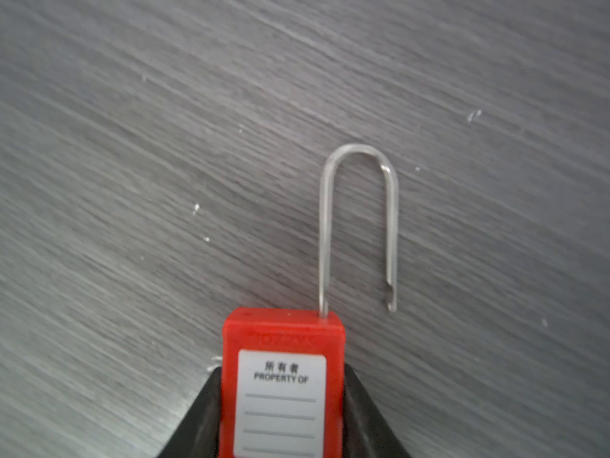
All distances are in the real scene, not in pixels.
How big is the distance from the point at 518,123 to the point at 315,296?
0.099 meters

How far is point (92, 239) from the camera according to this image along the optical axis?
3.89 inches

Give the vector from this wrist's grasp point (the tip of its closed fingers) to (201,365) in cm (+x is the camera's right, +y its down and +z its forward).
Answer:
(-3.1, 0.0, 0.5)

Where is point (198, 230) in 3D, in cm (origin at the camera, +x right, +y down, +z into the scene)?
(-4.3, 0.1, 10.0)

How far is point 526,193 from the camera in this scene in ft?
0.346

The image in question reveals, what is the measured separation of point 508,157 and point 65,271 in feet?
0.596

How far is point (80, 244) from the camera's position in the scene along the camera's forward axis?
0.323 feet

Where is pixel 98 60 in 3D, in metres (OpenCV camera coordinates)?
(-0.088, -0.067, 0.102)

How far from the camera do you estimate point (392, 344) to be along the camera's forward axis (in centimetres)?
10.1

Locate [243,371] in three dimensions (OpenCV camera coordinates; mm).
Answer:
(-19, 41, 78)

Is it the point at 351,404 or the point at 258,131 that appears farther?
the point at 258,131

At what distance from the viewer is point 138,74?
102 millimetres

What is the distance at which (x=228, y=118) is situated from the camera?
0.103m

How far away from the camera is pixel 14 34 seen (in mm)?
101

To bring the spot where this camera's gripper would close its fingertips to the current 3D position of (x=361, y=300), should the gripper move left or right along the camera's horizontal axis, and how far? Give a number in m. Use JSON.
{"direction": "right", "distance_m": 0.031}

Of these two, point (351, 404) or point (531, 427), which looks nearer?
point (351, 404)

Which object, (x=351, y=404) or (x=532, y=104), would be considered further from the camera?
(x=532, y=104)

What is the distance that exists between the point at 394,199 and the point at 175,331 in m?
0.099

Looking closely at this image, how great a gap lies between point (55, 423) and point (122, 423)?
1.14 inches

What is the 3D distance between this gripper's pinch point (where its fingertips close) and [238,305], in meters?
0.029

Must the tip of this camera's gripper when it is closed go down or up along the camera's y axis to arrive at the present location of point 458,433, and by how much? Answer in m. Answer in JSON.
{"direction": "down", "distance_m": 0.020}

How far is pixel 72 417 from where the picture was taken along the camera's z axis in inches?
3.76

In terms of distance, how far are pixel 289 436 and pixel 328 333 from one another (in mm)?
31

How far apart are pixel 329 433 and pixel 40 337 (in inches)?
4.71

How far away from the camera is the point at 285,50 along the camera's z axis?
0.344 feet
